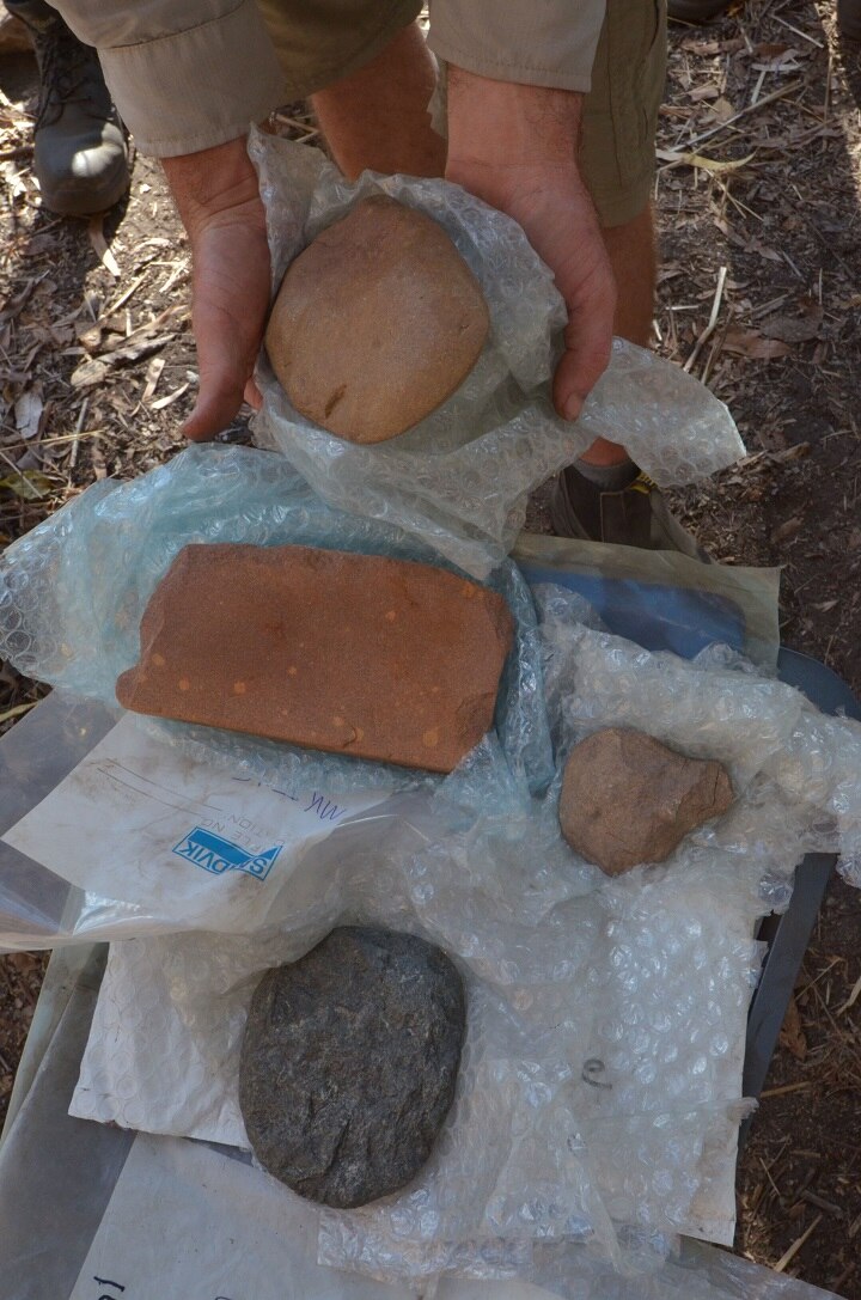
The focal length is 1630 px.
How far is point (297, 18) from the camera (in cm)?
111.7
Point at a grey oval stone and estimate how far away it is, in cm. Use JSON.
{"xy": [352, 1063], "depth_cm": 94.9}
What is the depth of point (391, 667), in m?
0.99
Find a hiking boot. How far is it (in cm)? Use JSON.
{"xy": [620, 514], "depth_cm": 125.6}
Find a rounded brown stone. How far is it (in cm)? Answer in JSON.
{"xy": [374, 323], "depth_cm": 91.5}
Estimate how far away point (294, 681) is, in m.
0.99
